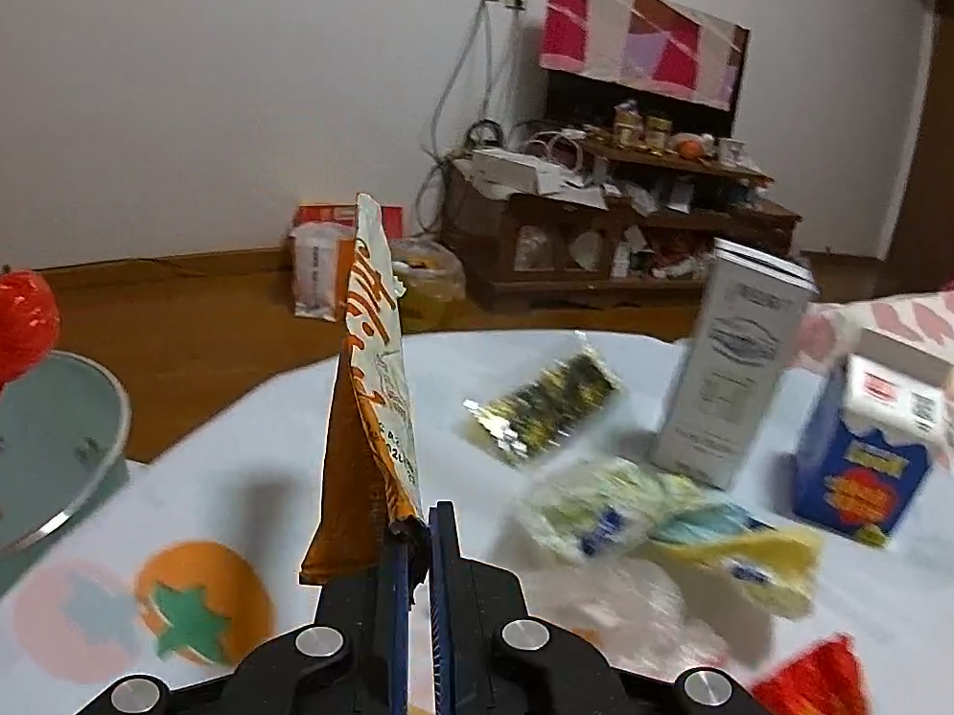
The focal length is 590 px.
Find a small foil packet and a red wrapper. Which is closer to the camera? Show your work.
Small foil packet: pixel (542, 405), depth: about 33.1 cm
Red wrapper: pixel (825, 707), depth: about 14.4 cm
Depths: 14.4 < 33.1
Closer: red wrapper
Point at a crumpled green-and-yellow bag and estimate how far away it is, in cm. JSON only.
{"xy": [657, 525], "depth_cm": 23.1}
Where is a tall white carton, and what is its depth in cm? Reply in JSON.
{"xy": [733, 372], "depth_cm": 27.7}
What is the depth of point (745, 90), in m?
2.161
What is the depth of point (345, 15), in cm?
166.3
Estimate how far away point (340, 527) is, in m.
0.129
